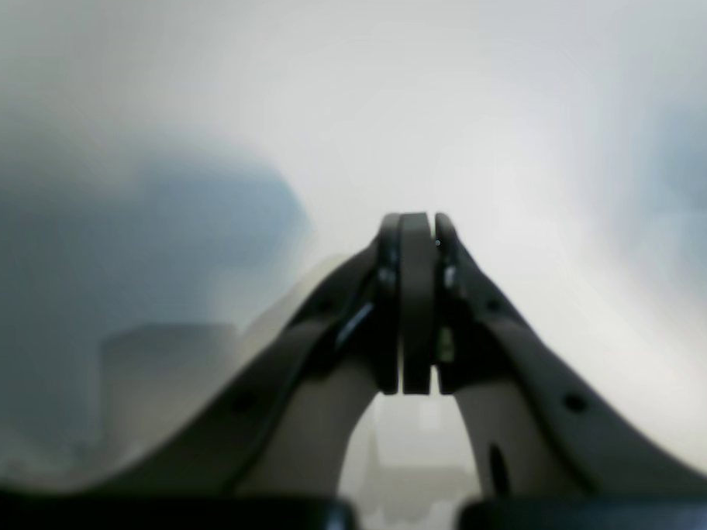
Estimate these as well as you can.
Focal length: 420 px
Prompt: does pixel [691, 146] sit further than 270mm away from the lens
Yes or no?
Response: No

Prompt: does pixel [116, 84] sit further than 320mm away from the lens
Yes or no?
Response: No

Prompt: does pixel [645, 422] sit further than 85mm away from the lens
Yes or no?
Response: Yes

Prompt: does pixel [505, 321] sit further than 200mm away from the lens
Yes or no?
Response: No

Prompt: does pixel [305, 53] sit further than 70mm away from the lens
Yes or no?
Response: Yes

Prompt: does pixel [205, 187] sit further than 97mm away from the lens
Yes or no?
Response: Yes

